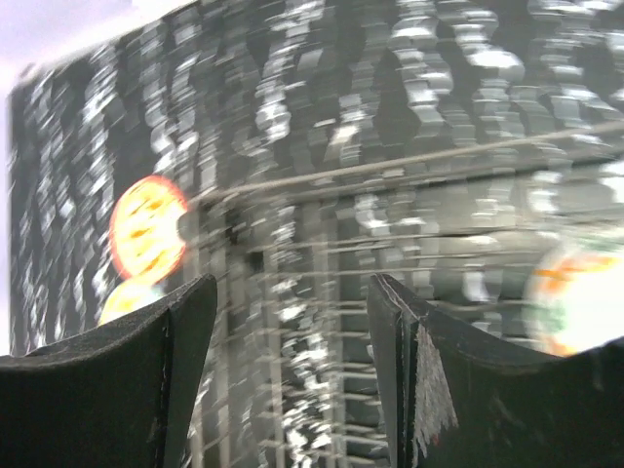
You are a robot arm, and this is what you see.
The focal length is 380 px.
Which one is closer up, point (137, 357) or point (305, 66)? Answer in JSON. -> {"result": "point (137, 357)"}
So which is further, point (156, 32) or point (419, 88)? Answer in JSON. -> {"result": "point (156, 32)"}
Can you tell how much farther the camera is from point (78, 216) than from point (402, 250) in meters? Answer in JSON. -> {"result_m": 0.232}
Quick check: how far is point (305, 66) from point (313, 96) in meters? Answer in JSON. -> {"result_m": 0.034}
